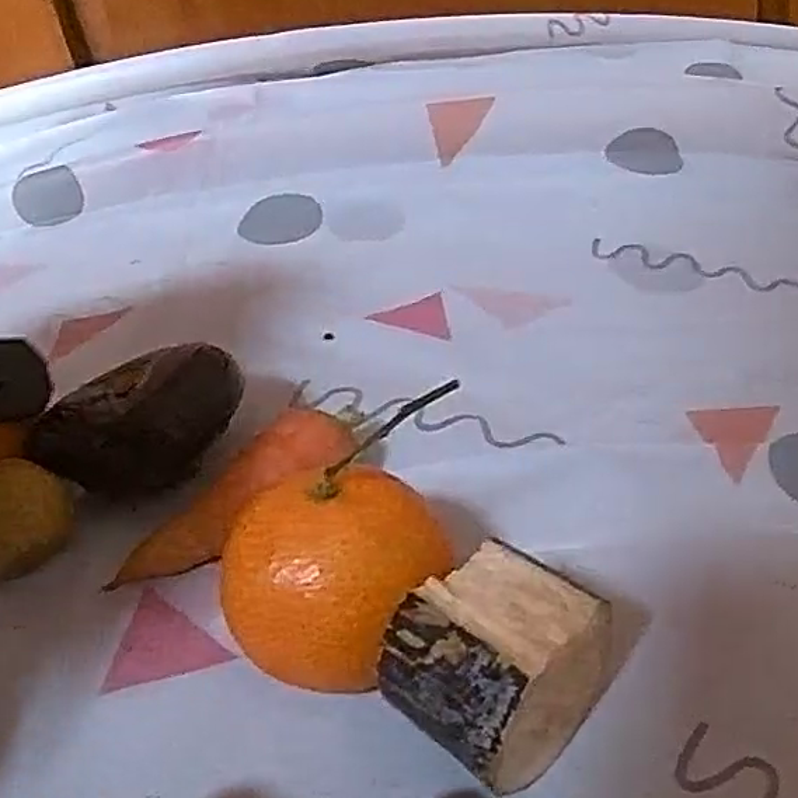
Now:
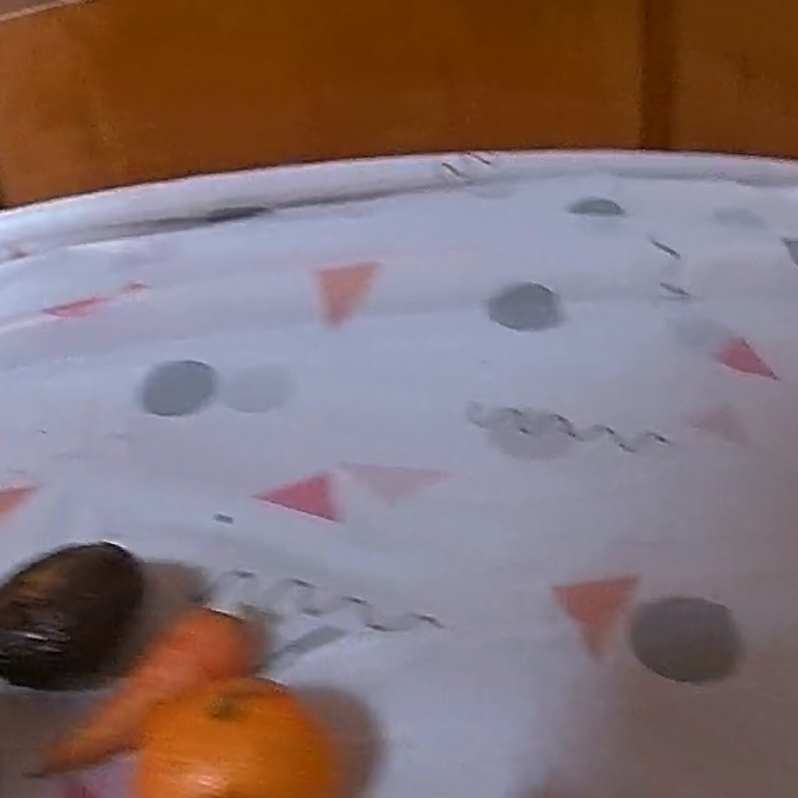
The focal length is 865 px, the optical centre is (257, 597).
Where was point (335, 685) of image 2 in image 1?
[449, 495]
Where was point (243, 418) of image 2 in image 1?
[349, 246]
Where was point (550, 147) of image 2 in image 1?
[663, 14]
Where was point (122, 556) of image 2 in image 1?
[219, 355]
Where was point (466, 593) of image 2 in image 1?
[592, 413]
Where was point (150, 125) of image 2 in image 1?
out of view
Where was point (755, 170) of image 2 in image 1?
out of view
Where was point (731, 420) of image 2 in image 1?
out of view
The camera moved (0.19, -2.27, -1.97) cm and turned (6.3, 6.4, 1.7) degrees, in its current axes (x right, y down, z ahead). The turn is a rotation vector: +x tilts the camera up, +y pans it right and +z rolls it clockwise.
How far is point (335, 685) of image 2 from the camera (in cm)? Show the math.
Match in image 1: (449, 495)
Lens distortion: small
Without the rotation = (449, 495) rotated by (-6.3, -6.4, -1.7) degrees = (347, 588)
Shift in y = 588 - 685 = -97 px
Pixels from centre = 588 - 597 = -9 px
Depth = (focal length × move down - pixels from centre × move ahead) / shift = (865 × (-2.27) - (-9) × (-1.97)) / (-97) = (-1963.55 - 17.73) / (-97) = -1981.28 / (-97) = 20.4 cm
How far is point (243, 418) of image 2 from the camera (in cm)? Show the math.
Match in image 1: (349, 246)
Lens distortion: too large to triangulate
Depth ≈ 29.4 cm
